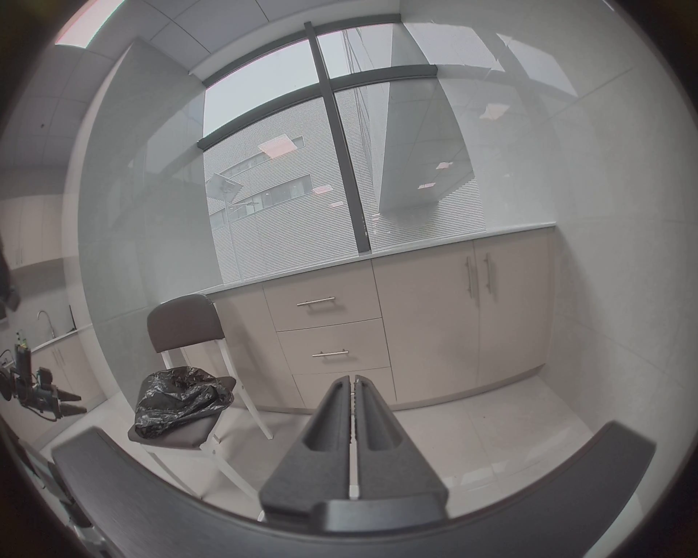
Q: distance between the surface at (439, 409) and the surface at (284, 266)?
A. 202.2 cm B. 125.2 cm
B
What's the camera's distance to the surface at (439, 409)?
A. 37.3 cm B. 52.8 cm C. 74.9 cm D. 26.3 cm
C
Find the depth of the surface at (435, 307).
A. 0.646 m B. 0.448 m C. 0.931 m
A
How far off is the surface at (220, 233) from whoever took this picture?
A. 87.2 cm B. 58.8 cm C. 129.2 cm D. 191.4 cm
C
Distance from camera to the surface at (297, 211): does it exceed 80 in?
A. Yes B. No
B
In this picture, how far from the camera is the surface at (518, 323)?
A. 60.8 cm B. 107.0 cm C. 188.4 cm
A
